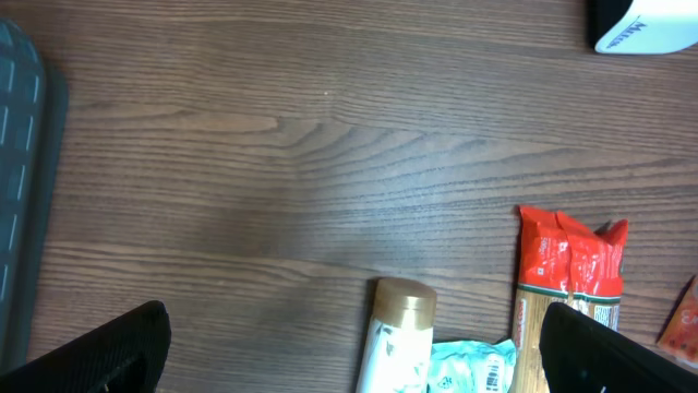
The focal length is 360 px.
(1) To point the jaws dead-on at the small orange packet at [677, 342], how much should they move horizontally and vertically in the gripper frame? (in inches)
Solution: right by 11.3 inches, down by 6.9 inches
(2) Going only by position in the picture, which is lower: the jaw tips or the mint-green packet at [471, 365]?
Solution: the mint-green packet at [471, 365]
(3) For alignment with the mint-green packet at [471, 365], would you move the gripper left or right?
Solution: right
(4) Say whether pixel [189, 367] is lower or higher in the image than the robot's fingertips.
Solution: lower
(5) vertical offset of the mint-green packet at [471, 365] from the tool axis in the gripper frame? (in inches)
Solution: down by 6.8 inches
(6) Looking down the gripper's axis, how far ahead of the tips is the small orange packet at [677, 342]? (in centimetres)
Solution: 15.0 centimetres
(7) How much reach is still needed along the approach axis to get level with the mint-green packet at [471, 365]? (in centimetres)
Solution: 12.3 centimetres
